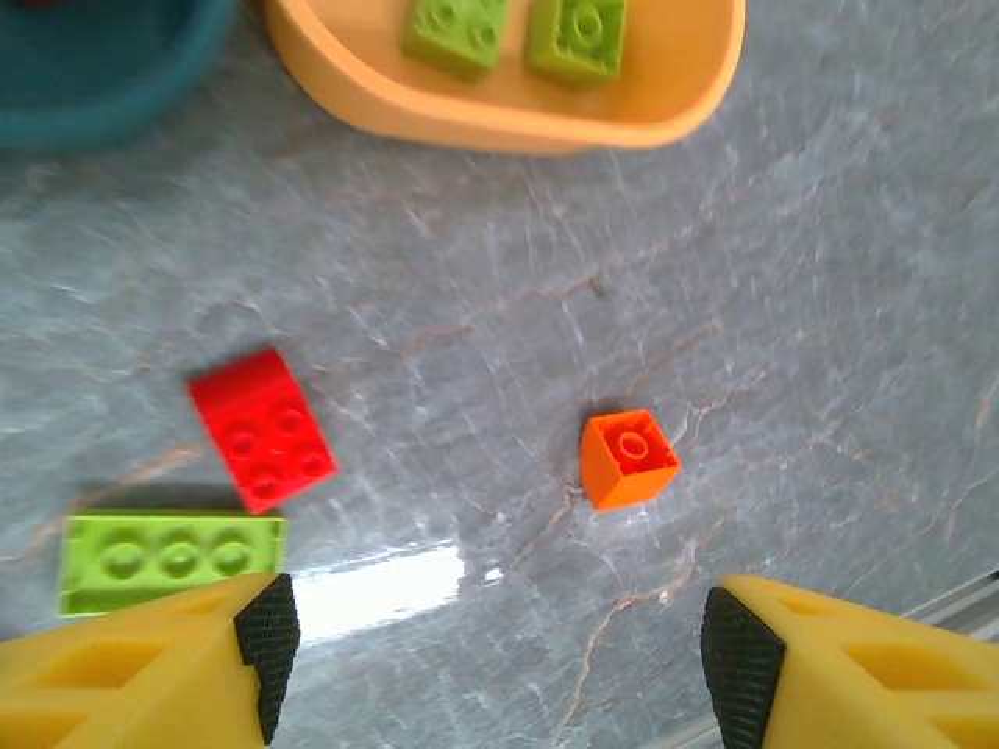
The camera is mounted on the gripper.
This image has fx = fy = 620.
If x increases rightward in the image, is the image x of the oblong lime green lego at [174, 562] minus the image x of the orange lego at [629, 457] negative or positive?
negative

Reading the image from its top edge downward, does the red lego at [263, 428] come before the oblong lime green lego at [174, 562]?
yes

Suppose the red lego at [263, 428] and the orange lego at [629, 457] swapped positions. From the camera's view, which side of the orange lego at [629, 457] would the red lego at [263, 428] sit on, left or right?
right

